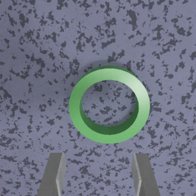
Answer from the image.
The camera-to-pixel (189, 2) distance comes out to twenty-one centimetres.
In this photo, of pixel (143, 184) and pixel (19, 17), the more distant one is pixel (19, 17).
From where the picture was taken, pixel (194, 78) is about twenty-four centimetres away.
